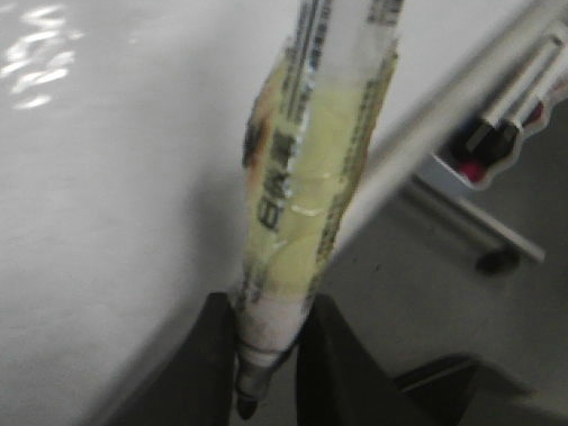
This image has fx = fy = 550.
What's the depth of the surface at (376, 199) in this frame, in centimetres? A rough figure will do. Answer in JSON. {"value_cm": 18}
I'd like the distance from the camera to the surface at (415, 237). I need it in centimetres. A rough figure will do. Answer in JSON. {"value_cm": 111}
Give me the range from the camera to the marker at (315, 155). I need it in centimetres. A rough figure will do. Answer in JSON. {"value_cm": 8}
